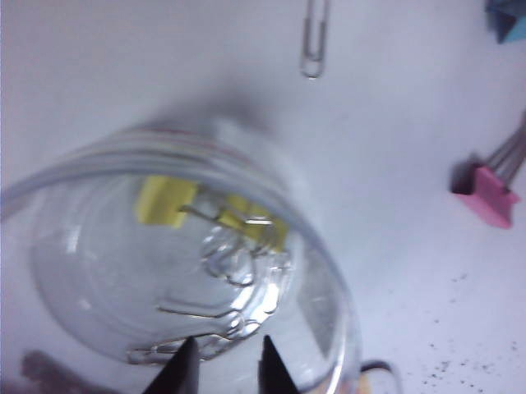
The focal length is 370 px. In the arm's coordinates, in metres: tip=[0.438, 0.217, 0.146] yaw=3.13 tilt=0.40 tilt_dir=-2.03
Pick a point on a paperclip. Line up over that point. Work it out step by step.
Paperclip: pixel (313, 37)
Going straight down, the gripper lands at: (222, 263)
Gap right in the picture ≈ 0.032 m
Gap up in the picture ≈ 0.085 m
Picture right, in the arm's axes = (cos(yaw), sin(yaw)) = (cos(3.13), sin(3.13)) = (-1.000, 0.012)
Picture up, in the arm's axes = (-sin(yaw), cos(yaw)) = (-0.012, -1.000)
Move = gap right * picture right + gap up * picture up = 0.032 * (-1.000, 0.012) + 0.085 * (-0.012, -1.000) = (-0.033, -0.085) m
New position = tip + move = (0.438, 0.217) + (-0.033, -0.085) = (0.405, 0.132) m
Distance to move = sqrt((-0.033)^2 + (-0.085)^2) = 0.091 m
Lined up before moving (within 0.02 m)? 0.091 >= 0.02, so no
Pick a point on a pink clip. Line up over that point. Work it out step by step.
Pink clip: pixel (487, 198)
Going straight down, the gripper lands at: (222, 263)
Gap right in the picture ≈ 0.104 m
Gap up in the picture ≈ 0.027 m
Picture right, in the arm's axes = (cos(yaw), sin(yaw)) = (cos(3.13), sin(3.13)) = (-1.000, 0.012)
Picture up, in the arm's axes = (-sin(yaw), cos(yaw)) = (-0.012, -1.000)
Move = gap right * picture right + gap up * picture up = 0.104 * (-1.000, 0.012) + 0.027 * (-0.012, -1.000) = (-0.104, -0.026) m
New position = tip + move = (0.438, 0.217) + (-0.104, -0.026) = (0.334, 0.191) m
Distance to move = sqrt((-0.104)^2 + (-0.026)^2) = 0.107 m
Lined up before moving (within 0.02 m)? 0.107 >= 0.02, so no
